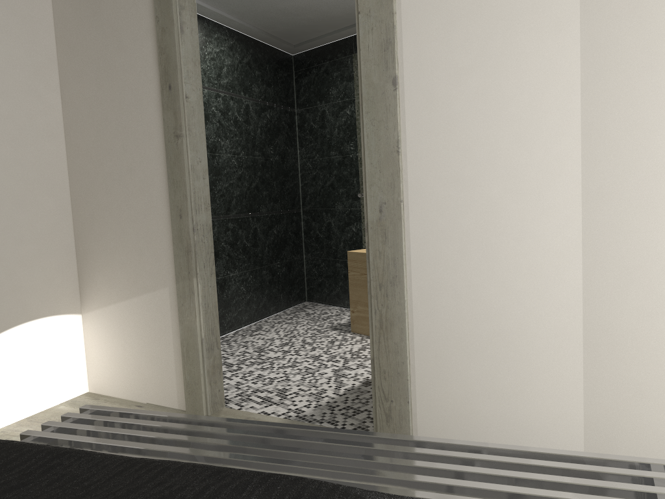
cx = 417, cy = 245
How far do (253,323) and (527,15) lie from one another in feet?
13.8

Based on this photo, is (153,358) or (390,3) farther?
(153,358)

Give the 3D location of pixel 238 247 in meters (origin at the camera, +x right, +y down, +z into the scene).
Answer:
(-1.69, 0.02, 5.34)

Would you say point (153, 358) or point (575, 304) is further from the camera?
point (153, 358)

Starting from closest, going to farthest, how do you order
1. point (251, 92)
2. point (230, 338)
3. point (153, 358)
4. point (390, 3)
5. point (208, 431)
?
point (208, 431), point (390, 3), point (153, 358), point (230, 338), point (251, 92)

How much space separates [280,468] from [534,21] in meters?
1.89

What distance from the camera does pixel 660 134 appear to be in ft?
7.09

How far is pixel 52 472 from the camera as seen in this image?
98 centimetres

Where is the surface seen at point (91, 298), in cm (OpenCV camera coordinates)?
(-208, 34, 363)

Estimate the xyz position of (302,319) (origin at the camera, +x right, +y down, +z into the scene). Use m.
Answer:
(-1.16, 0.74, 5.68)

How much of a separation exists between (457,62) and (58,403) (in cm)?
318

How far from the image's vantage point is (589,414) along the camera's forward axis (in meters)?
2.39

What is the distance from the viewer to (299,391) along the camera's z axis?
3.60 m

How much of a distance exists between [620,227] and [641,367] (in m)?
0.57

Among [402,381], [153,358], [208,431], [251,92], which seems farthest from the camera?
[251,92]

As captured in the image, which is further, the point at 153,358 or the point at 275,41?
the point at 275,41

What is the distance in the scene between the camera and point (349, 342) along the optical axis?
4750 mm

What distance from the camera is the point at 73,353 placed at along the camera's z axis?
3628mm

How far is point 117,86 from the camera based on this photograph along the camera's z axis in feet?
10.9

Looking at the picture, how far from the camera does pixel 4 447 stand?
1.08m

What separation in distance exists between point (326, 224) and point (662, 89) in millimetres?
4525

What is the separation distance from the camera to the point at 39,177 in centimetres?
342

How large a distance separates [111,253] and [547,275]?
2673 millimetres
